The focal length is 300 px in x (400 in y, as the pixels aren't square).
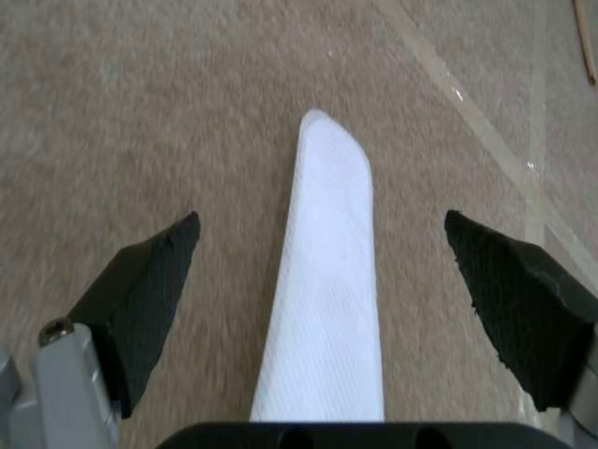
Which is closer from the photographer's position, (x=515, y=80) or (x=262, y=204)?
(x=262, y=204)

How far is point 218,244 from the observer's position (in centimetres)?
17.8

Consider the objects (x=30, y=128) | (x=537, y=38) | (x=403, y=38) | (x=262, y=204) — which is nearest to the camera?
(x=30, y=128)

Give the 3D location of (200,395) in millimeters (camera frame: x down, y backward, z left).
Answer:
(67, -155, 52)

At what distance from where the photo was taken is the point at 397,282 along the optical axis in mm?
240

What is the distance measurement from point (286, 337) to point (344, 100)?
6.34 inches

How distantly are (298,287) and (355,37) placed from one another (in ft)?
0.65

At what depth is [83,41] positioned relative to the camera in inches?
6.57

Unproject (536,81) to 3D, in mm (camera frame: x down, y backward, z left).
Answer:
(-169, -485, -378)

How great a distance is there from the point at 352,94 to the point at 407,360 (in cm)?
17.0

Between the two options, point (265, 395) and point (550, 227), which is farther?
point (550, 227)

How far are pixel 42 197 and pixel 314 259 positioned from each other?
14.2cm

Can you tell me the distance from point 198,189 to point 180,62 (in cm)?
6.5

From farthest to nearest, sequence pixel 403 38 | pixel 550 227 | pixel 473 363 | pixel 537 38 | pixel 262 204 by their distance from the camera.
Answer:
pixel 537 38
pixel 550 227
pixel 403 38
pixel 473 363
pixel 262 204

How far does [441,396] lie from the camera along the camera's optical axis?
0.23 metres

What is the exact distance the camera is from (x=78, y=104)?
159 millimetres

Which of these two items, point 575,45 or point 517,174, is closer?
point 517,174

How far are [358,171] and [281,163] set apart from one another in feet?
0.20

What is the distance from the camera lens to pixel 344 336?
0.614ft

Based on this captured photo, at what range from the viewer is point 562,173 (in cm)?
44.9

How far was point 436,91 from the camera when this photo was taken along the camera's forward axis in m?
0.33

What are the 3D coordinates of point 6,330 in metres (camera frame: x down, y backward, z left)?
(0.034, -0.126, 0.123)

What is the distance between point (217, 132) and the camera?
0.637ft
